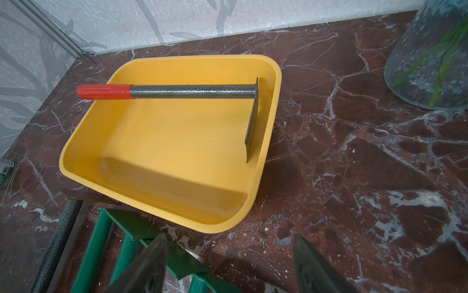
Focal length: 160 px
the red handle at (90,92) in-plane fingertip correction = left by 0.260 m; up by 0.038 m
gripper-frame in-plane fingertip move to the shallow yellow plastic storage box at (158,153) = left by 0.140 m; down by 0.065 m
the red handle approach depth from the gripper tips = 0.251 m
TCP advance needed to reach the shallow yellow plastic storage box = 0.219 m
